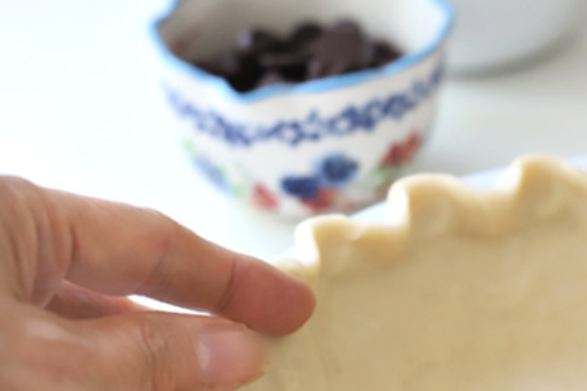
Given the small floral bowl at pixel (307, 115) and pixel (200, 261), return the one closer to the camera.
pixel (200, 261)
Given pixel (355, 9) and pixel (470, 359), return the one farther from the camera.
pixel (355, 9)
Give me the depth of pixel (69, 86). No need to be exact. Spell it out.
six hundred ninety millimetres
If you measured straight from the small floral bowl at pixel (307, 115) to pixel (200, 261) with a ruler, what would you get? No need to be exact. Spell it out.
one hundred eleven millimetres
